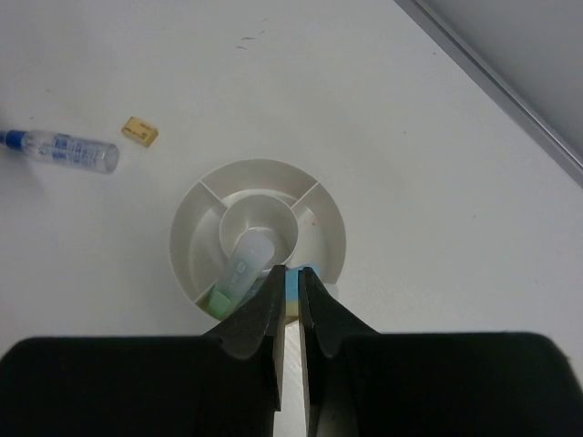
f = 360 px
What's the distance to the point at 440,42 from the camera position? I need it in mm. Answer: About 500 millimetres.
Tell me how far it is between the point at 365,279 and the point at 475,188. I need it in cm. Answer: Looks like 18.2 centimetres.
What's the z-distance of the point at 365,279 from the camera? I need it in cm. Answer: Approximately 39.0 centimetres.
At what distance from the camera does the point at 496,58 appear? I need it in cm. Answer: 50.3 centimetres, roughly.
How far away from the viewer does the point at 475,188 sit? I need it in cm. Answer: About 43.5 centimetres from the camera.
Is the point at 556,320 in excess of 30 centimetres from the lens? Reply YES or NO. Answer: YES.
